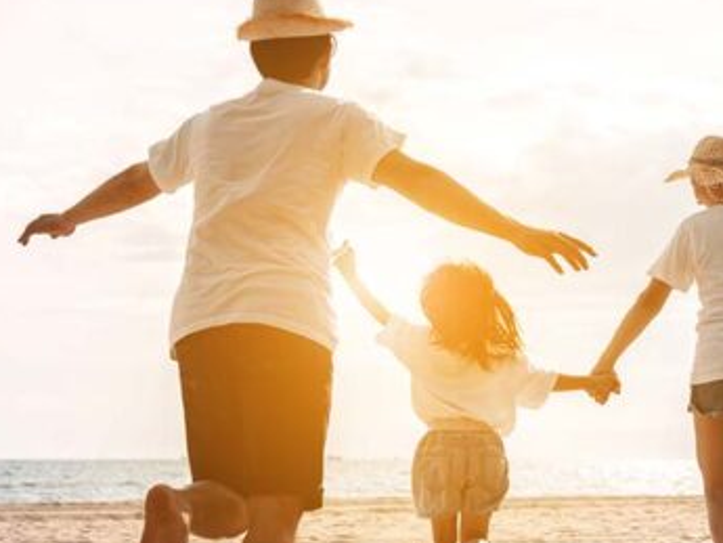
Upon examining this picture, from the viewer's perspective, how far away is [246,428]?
381 centimetres

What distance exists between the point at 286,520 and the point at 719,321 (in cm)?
248

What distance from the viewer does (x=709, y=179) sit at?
18.8 feet

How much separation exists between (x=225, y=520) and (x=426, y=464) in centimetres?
215

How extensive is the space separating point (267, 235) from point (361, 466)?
71967 mm

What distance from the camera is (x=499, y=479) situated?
5.83 m

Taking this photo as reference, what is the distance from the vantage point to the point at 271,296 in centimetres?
383

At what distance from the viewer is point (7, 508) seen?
18671 mm

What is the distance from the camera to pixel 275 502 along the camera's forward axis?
3834mm

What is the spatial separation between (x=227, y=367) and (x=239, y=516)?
424mm

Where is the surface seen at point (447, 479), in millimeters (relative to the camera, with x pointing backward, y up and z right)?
(-5753, -902, 374)

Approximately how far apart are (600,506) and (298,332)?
14437 millimetres

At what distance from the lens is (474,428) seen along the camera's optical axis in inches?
233

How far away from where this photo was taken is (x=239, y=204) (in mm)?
3917

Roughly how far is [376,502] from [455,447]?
14905mm

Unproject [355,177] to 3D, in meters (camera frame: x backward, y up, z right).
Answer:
(-3.93, 0.28, -0.02)

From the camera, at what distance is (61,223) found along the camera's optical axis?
4337mm

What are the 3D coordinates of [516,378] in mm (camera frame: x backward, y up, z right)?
(-5934, -481, 698)
